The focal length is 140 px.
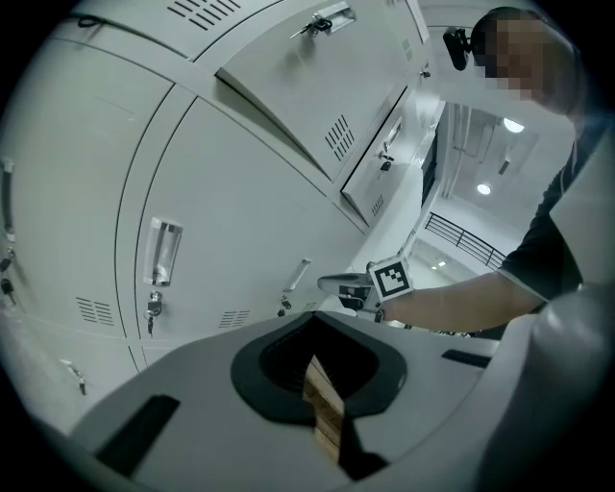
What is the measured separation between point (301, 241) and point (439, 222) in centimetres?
718.8

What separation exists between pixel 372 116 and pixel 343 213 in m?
0.24

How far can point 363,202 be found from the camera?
0.37 metres

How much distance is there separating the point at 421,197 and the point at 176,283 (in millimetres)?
978

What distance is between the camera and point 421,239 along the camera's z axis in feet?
16.96

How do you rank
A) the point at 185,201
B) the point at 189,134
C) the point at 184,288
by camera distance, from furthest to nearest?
the point at 184,288
the point at 185,201
the point at 189,134

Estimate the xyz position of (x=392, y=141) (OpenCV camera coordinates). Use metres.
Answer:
(0.229, -0.274, 0.313)

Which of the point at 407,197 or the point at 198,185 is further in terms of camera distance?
the point at 407,197

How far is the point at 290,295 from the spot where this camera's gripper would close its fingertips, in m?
0.31

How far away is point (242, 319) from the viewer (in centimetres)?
32.6

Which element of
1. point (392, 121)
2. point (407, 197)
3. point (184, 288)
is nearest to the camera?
point (184, 288)

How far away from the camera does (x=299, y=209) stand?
0.27 m

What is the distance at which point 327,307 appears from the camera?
2.141 feet

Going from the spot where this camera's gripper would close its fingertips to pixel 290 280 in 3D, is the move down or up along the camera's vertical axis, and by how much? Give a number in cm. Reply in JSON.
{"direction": "down", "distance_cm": 4.1}

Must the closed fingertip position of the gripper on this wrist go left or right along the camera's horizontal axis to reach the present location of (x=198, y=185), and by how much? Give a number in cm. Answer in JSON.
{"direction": "left", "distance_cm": 14.3}

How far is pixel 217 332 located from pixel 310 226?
34.3 cm

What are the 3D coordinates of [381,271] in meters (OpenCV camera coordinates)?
(0.130, 0.050, 0.239)

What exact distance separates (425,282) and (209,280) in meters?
7.86

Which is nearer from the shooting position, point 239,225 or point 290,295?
point 239,225

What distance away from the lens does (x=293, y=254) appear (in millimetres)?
322

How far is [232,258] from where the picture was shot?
0.23m

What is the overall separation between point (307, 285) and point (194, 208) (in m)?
0.35

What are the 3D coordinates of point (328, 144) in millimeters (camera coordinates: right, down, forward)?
(36, -171, 223)

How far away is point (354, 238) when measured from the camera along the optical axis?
1.542 feet

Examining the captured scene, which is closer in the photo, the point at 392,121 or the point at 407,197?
the point at 392,121

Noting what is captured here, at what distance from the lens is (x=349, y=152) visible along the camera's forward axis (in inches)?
10.41

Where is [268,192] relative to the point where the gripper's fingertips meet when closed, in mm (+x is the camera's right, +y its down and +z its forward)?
(-68, -132, 104)
